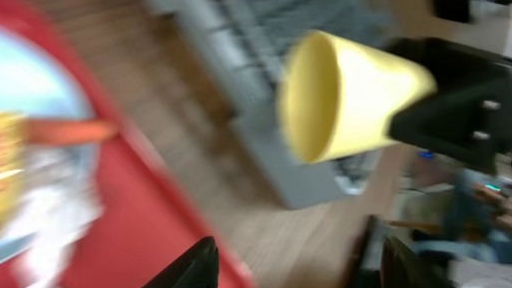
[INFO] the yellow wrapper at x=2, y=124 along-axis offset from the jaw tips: 3.7 in
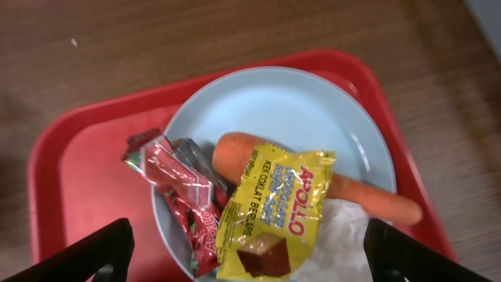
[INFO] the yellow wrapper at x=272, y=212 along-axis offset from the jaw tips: 1.5 in
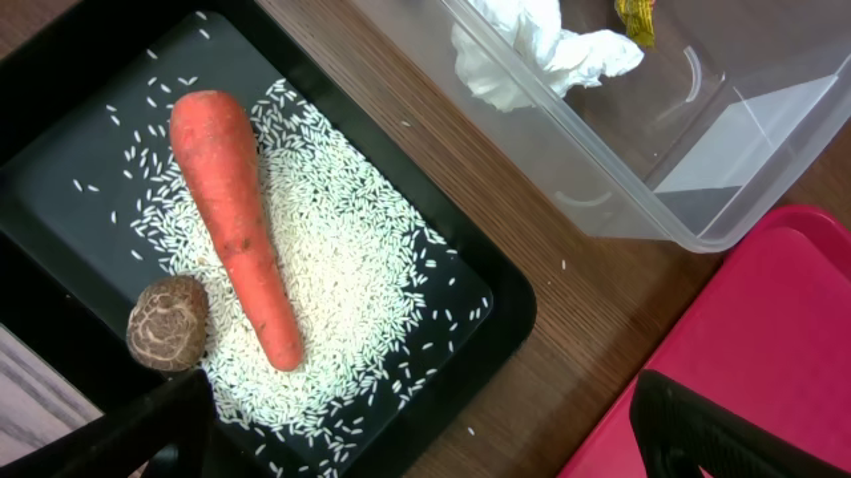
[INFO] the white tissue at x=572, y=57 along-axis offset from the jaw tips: 7.4 in
